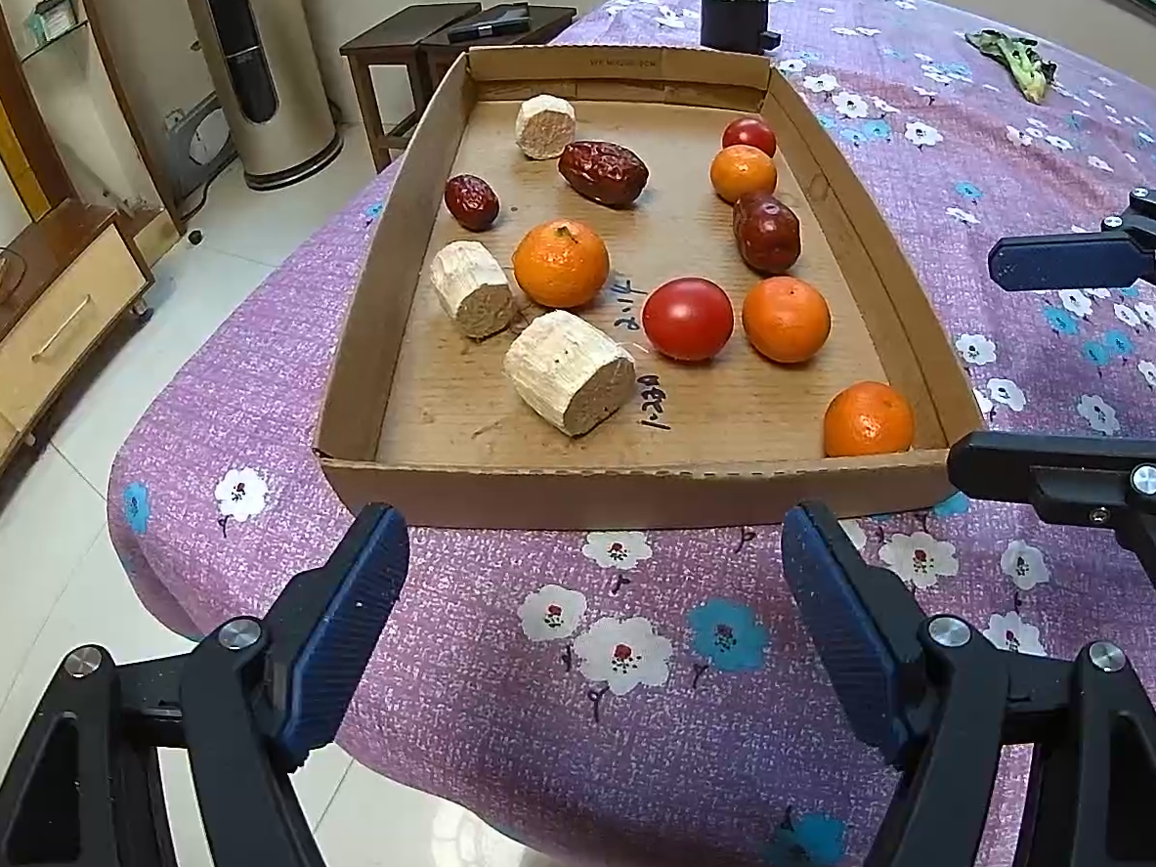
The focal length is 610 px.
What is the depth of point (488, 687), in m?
0.148
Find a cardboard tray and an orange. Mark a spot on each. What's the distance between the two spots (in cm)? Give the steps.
Cardboard tray: at (425, 425), depth ~ 20.2 cm
Orange: at (783, 315), depth ~ 20.8 cm
Difference across the image ~ 13.1 cm
Depth difference = 20.8 - 20.2 = 0.6 cm
Total distance = sqrt(difference across the image**2 + depth difference**2) = sqrt(13.1**2 + 0.6**2) = 13.1 cm
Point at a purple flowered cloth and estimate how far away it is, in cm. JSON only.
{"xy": [631, 703], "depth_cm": 14.2}
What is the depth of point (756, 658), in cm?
14.9
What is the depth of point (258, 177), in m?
1.747
